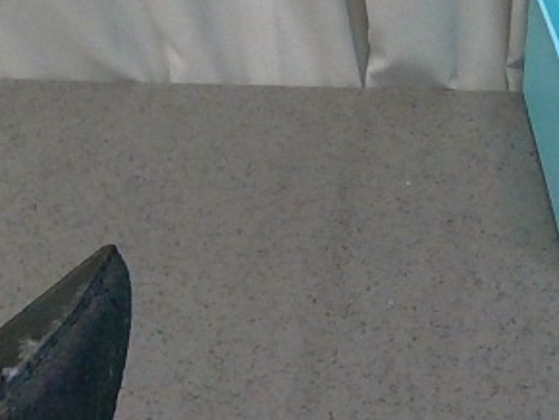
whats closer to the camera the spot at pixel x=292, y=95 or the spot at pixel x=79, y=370 the spot at pixel x=79, y=370
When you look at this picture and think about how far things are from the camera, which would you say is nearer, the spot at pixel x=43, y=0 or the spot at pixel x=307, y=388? the spot at pixel x=307, y=388
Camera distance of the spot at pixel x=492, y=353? around 42.0 centimetres
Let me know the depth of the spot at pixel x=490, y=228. around 49.4 centimetres
